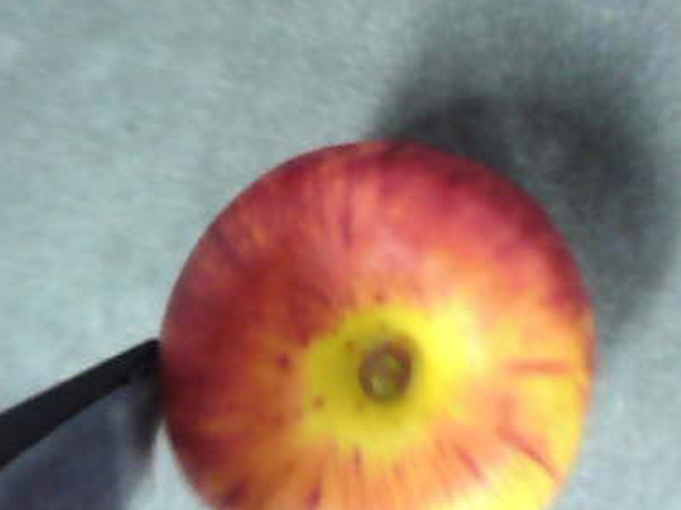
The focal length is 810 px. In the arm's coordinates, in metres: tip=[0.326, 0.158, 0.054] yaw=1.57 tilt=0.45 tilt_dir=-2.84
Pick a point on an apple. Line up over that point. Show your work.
Apple: at (376, 340)
Spot straight below the gripper: (455, 363)
Offset right in the picture ≈ -0.009 m
Offset up in the picture ≈ 0.006 m
Picture right, in the arm's axes = (cos(yaw), sin(yaw)) = (cos(1.57), sin(1.57)) = (0.001, 1.000)
Picture up, in the arm's axes = (-sin(yaw), cos(yaw)) = (-1.000, 0.001)
Move = offset right · picture right + offset up · picture up = -0.009 · (0.001, 1.000) + 0.006 · (-1.000, 0.001) = (-0.006, -0.009) m
Target = tip + move = (0.326, 0.158) + (-0.006, -0.009) = (0.320, 0.149) m
Distance to move = √((-0.006)² + (-0.009)²) = 0.011 m
Lined up already (within 0.02 m)? 0.011 < 0.02, so yes
